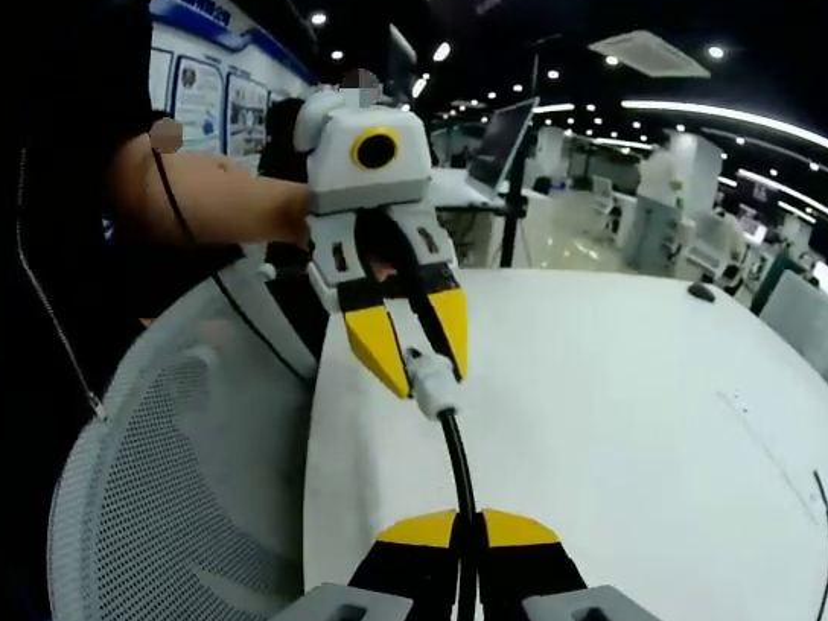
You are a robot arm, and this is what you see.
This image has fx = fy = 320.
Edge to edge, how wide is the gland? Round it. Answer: 2 cm
